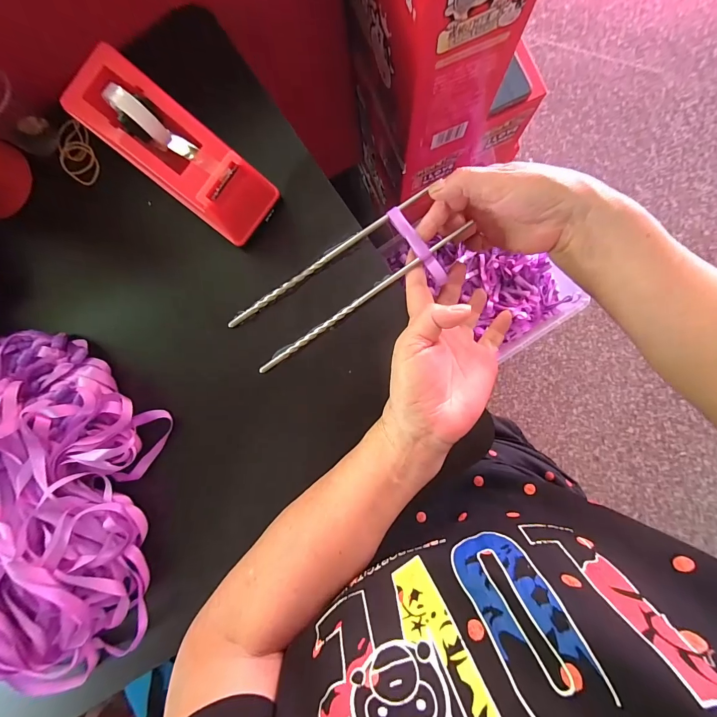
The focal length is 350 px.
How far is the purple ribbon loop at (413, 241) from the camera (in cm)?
30.1
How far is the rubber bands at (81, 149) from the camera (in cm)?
33.3
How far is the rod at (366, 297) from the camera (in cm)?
30.5
